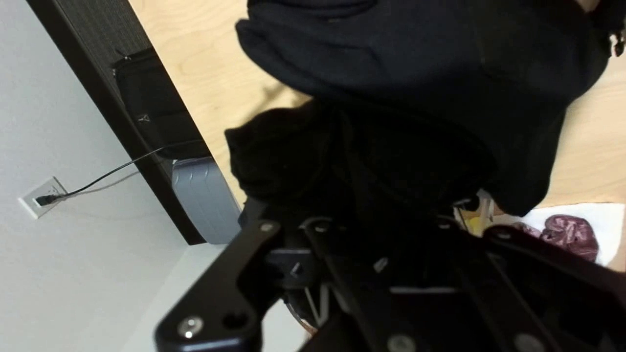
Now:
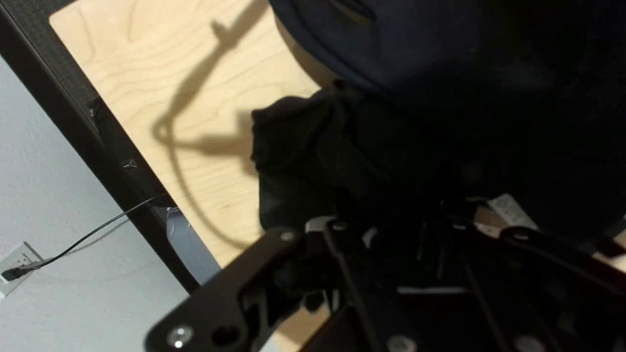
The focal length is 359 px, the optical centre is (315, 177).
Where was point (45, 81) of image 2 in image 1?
[73, 43]
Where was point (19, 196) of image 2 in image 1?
[50, 139]
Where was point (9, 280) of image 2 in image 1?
[41, 205]
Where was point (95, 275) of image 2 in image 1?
[109, 213]
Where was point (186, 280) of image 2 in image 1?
[185, 230]
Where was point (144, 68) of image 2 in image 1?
[173, 16]
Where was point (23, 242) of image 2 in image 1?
[53, 177]
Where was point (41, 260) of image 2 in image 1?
[66, 193]
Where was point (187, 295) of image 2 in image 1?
[185, 243]
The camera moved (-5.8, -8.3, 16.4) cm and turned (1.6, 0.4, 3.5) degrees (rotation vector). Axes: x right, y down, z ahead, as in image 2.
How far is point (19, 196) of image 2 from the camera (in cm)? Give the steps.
Match in image 1: (50, 139)
Lens distortion: small
Corrected for the turn = (50, 139) rotated by (-1.6, -0.4, -3.5) degrees = (45, 165)
Parallax in y = 165 − 196 = -31 px
Pixels from centre = 165 − 177 = -12 px
Depth = (focal length × move down − pixels from centre × move ahead) / parallax = (359 × (-8.3) − (-12) × 16.4) / (-31) = (-2979.7 − (-196.8)) / (-31) = -2782.9 / (-31) = 89.8 cm
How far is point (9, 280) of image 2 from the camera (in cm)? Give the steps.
Match in image 1: (41, 205)
Lens distortion: small
Corrected for the turn = (41, 205) rotated by (-1.6, -0.4, -3.5) degrees = (39, 232)
Parallax in y = 232 − 280 = -48 px
Pixels from centre = 232 − 177 = 55 px
Depth = (focal length × move down − pixels from centre × move ahead) / parallax = (359 × (-8.3) − 55 × 16.4) / (-48) = (-2979.7 − 902) / (-48) = -3881.7 / (-48) = 80.9 cm
